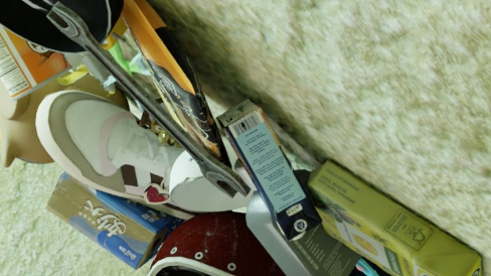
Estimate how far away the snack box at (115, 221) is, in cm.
129.6
